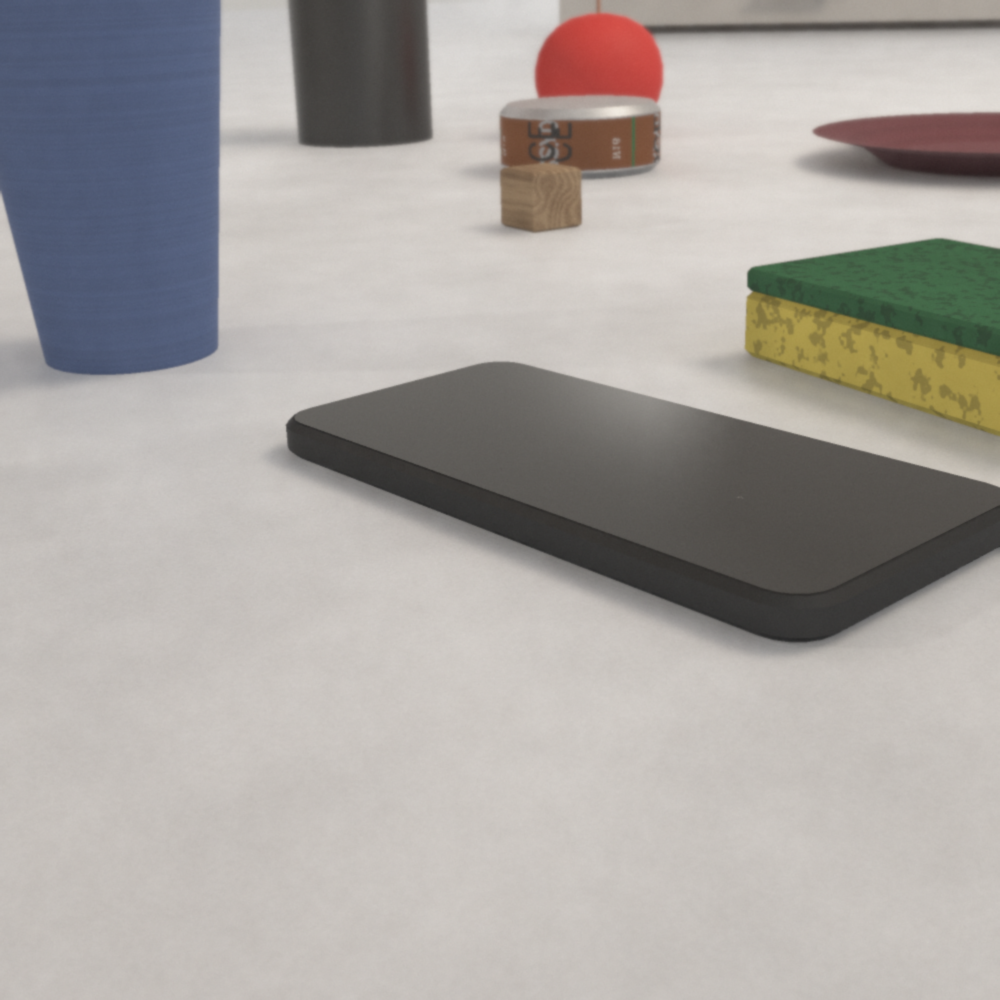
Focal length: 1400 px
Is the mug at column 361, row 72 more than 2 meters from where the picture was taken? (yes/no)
No.
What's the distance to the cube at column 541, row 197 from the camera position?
About 0.567 meters.
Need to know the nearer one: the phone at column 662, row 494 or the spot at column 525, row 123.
The phone at column 662, row 494.
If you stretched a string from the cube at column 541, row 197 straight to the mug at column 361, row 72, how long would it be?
About 0.340 meters.
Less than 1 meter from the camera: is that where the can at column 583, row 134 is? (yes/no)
Yes.
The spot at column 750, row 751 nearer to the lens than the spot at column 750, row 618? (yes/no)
Yes.
